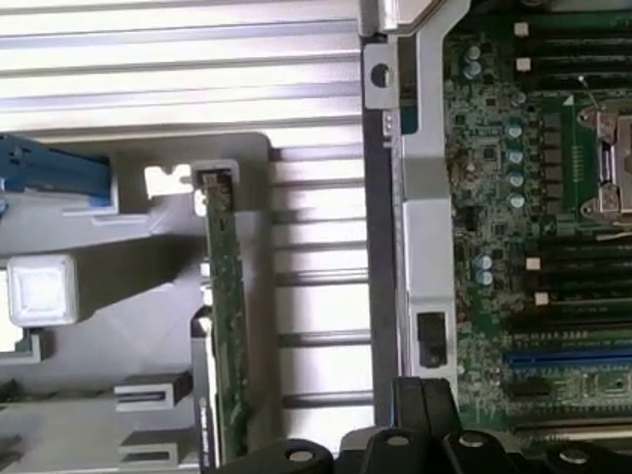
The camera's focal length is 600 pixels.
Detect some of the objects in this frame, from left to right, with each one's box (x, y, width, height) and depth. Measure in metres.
1. white plastic cap: [6, 255, 74, 73], 0.233 m
2. green motherboard: [198, 171, 51, 292], 0.317 m

